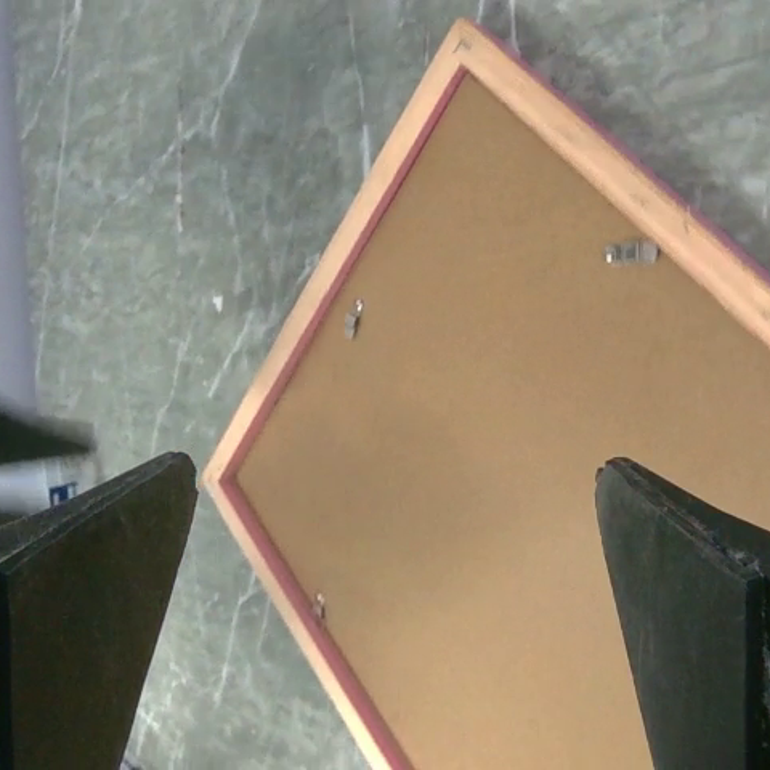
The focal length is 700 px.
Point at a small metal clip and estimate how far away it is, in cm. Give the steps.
Location: (632, 252)
Edge pixels: (605, 251), (658, 251)
Span in the image = 658 - 605 = 53 px
Actual span ~ 2.1 cm
Distance from the camera = focal length * actual span / span in the image = 700 * 2.1 / 53 = 27.7 cm
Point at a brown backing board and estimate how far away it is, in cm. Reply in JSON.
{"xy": [538, 360], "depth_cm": 31.2}
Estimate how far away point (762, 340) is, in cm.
25.1
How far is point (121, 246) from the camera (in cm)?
55.4
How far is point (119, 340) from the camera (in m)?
0.57
